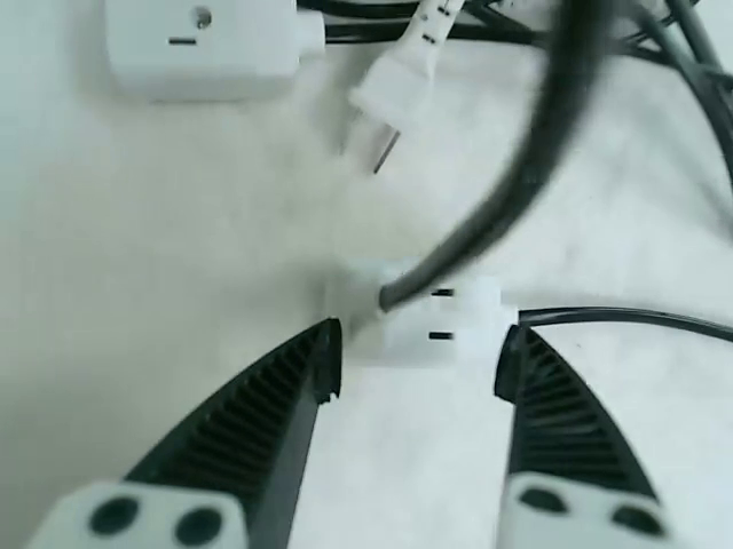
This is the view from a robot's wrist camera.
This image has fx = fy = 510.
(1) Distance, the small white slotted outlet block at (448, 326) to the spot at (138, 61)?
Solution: 10.6 cm.
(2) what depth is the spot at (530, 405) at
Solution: 9.8 cm.
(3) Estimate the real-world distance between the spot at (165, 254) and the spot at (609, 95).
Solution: 14.8 cm.
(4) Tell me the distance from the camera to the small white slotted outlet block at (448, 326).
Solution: 14.3 cm.
